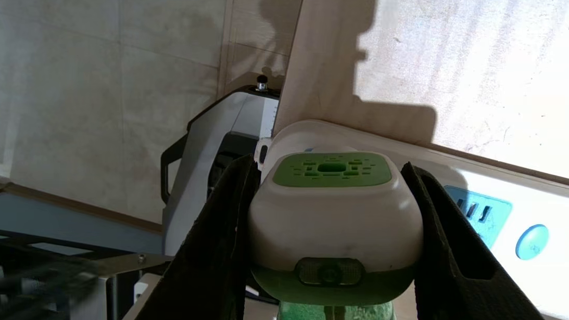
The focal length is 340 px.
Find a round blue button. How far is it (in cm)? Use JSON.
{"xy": [533, 241], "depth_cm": 16.8}
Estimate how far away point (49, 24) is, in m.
1.075
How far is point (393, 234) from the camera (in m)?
0.082
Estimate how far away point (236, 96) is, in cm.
76.2
